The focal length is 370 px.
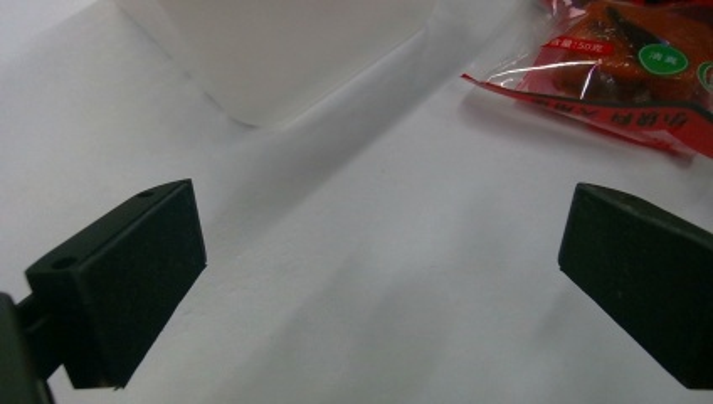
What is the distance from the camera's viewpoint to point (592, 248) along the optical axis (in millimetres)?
81

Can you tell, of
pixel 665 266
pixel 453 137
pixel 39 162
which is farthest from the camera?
pixel 39 162

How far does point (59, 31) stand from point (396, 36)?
9.24 inches

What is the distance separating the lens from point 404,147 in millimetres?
168

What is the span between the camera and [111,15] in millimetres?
252

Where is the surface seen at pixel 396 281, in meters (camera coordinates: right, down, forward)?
(0.015, 0.030, 0.137)

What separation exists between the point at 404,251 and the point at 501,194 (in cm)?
4.8

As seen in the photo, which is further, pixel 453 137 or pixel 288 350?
pixel 453 137

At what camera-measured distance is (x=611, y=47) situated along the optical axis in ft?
0.493

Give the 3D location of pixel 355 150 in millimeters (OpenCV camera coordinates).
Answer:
(0, -24, 170)

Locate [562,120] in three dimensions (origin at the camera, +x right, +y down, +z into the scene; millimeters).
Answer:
(94, -38, 167)

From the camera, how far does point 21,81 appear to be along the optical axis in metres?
0.226

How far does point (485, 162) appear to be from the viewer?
0.160 m

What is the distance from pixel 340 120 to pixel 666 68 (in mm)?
135

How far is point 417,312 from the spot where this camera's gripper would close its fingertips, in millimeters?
44

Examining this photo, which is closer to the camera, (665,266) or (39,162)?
(665,266)

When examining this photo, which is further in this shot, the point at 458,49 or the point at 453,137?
the point at 458,49

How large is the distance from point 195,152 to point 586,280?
17.0 centimetres

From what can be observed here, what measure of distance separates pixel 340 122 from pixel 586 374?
0.460 feet

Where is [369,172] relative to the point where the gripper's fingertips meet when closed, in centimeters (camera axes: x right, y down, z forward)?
(-0.4, -1.5, 5.2)

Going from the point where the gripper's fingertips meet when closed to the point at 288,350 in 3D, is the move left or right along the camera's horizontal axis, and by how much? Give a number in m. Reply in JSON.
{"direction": "left", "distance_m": 0.034}

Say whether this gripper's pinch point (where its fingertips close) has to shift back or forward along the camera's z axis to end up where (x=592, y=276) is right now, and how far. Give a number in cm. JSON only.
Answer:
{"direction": "back", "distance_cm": 3.0}

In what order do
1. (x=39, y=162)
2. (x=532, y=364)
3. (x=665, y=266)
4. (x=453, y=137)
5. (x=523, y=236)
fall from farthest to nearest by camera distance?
(x=39, y=162) > (x=453, y=137) > (x=523, y=236) > (x=532, y=364) > (x=665, y=266)

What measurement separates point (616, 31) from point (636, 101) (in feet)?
0.117

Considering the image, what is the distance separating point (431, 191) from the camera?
0.509ft

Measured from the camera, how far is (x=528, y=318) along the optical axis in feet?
0.413

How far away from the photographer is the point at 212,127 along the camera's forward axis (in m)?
0.187
